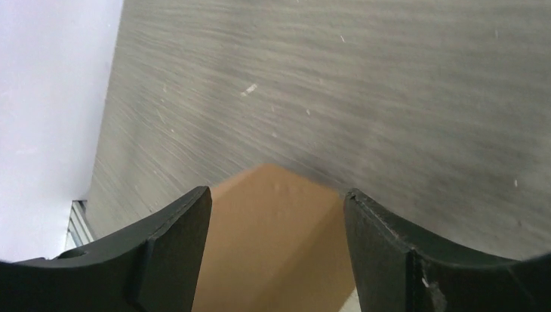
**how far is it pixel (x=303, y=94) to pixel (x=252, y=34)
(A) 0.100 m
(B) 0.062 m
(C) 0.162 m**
(A)

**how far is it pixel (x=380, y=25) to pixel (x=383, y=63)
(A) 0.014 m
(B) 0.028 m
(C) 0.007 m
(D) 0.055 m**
(B)

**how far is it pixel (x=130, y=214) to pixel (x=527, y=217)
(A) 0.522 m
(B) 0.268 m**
(A)

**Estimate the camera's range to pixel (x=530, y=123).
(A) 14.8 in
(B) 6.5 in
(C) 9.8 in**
(B)

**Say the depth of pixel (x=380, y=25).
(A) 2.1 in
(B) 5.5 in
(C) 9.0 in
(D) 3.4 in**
(C)

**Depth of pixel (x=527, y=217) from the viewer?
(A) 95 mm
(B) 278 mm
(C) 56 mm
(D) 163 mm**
(D)

